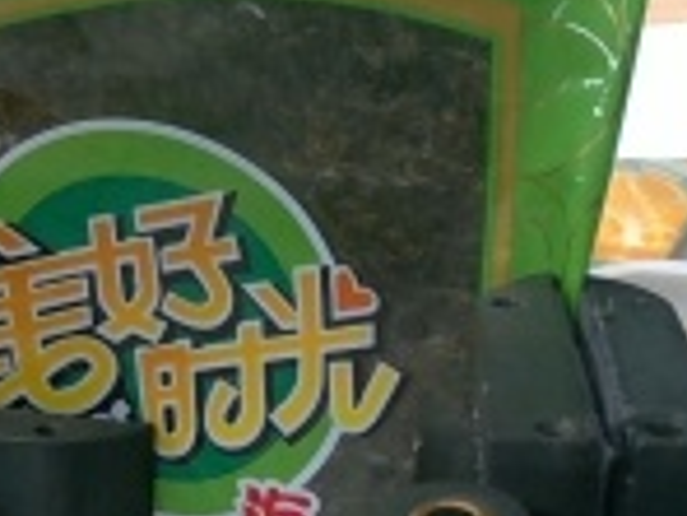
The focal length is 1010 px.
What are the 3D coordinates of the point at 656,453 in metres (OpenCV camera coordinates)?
(0.023, 0.014, 0.072)

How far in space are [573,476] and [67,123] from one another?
0.061 metres

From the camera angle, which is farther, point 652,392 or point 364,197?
point 364,197

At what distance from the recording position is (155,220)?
0.346 ft

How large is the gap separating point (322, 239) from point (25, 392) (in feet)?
0.126

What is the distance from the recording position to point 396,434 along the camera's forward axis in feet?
0.350

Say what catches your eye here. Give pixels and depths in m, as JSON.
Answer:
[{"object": "pouch", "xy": [169, 206], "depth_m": 0.105}]

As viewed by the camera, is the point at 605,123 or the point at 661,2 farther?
the point at 661,2

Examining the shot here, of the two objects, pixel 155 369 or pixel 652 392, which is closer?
pixel 652 392

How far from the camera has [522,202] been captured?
0.325 ft

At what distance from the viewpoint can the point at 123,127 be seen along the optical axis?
0.103 metres

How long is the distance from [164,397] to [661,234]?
0.209 m

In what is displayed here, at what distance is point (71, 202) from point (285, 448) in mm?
34

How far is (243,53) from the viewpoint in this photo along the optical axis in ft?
0.325

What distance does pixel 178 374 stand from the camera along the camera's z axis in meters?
0.111

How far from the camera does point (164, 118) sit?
0.102m

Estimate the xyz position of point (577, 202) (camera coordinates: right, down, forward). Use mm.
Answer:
(23, -6, 99)

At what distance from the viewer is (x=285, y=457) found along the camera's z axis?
0.366 ft
